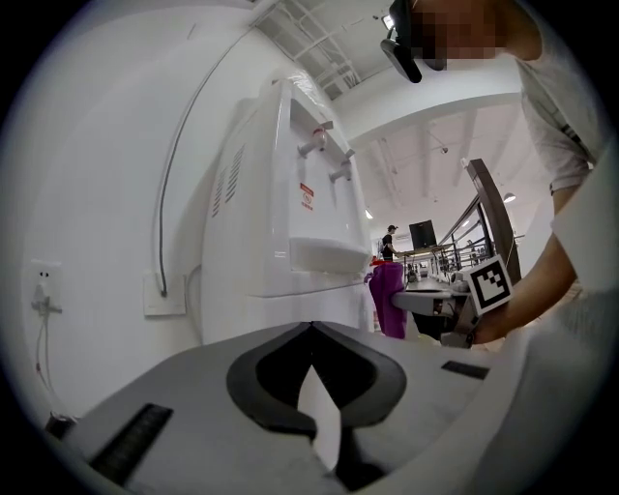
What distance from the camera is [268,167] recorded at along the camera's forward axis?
150 millimetres

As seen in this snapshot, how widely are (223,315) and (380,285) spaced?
256 mm

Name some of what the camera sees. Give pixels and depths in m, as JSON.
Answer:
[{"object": "purple cloth", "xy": [389, 299], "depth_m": 0.231}]

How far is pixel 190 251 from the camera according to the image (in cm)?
27.8

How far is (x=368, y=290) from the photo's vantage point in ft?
1.02

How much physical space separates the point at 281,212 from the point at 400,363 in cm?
14.5

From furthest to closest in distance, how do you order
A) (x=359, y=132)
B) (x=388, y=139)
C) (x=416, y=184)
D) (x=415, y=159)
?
1. (x=416, y=184)
2. (x=415, y=159)
3. (x=388, y=139)
4. (x=359, y=132)

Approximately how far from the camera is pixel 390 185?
433.7 cm

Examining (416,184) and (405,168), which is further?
(416,184)

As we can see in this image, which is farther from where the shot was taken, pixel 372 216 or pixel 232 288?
pixel 372 216

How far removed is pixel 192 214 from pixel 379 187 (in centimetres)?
537.4

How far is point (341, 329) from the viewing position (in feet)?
0.30

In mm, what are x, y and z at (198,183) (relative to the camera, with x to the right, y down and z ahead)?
(-291, -167, 309)

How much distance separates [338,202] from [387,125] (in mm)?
2034

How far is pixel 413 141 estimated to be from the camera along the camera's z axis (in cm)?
262.4

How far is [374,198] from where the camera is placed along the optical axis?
17.098 feet

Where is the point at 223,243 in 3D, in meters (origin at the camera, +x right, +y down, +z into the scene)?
(-0.131, -0.006, 0.203)

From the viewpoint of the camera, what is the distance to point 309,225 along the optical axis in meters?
0.23
